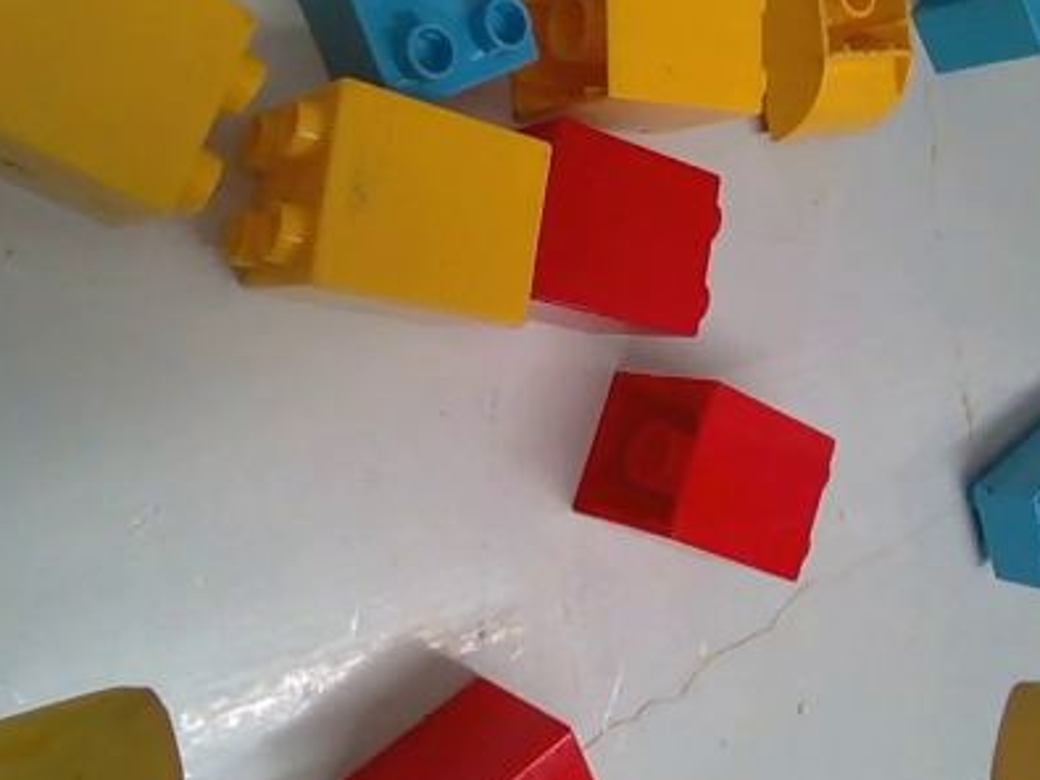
Considering the gripper fingers open to 60 mm, is the big red block at (699, 462) too wide to fit between them?
A) No
B) Yes
Answer: A) No
Moving the yellow brick at (48, 51) toward the big red block at (699, 462): up or down, as seen in the picture?
A) down
B) up
Answer: A) down
Thinking about the yellow brick at (48, 51), would the big red block at (699, 462) need to go farther away from the camera or closer to the camera to end up in the same spot?
A) closer
B) farther
Answer: A) closer
With respect to the big red block at (699, 462), is the yellow brick at (48, 51) on the right or the left as seen in the photo?
A) right
B) left
Answer: B) left
